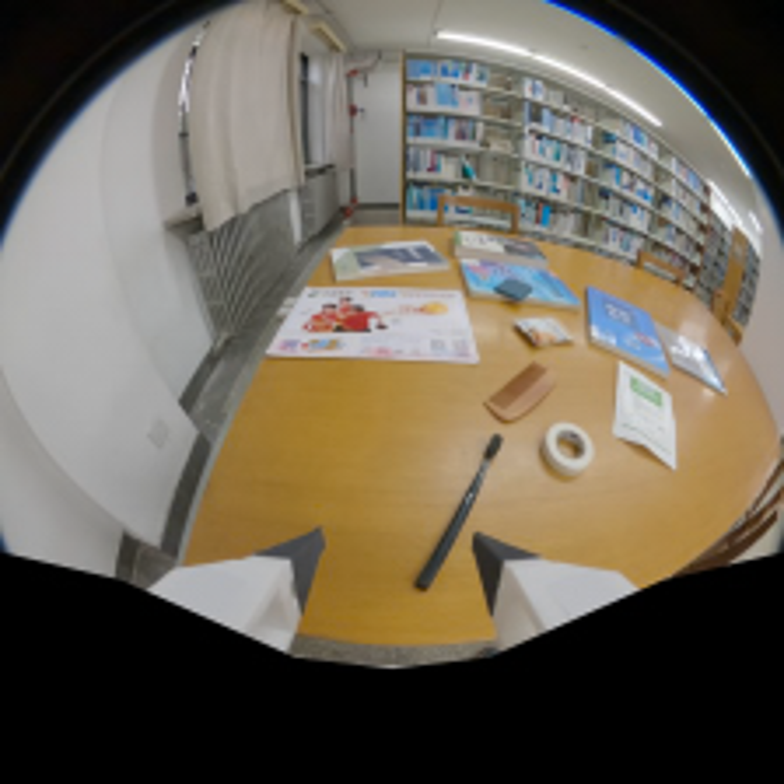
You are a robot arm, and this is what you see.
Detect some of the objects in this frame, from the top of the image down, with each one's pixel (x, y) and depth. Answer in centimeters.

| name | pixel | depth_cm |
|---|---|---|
| magazine | [467, 243] | 72.9 |
| magazine | [411, 257] | 68.5 |
| magazine | [484, 278] | 60.7 |
| magazine | [369, 323] | 50.1 |
| blue book | [617, 327] | 50.6 |
| magazine | [537, 330] | 47.4 |
| magazine | [642, 414] | 34.7 |
| white tape roll | [558, 432] | 32.4 |
| black toothbrush | [491, 449] | 31.4 |

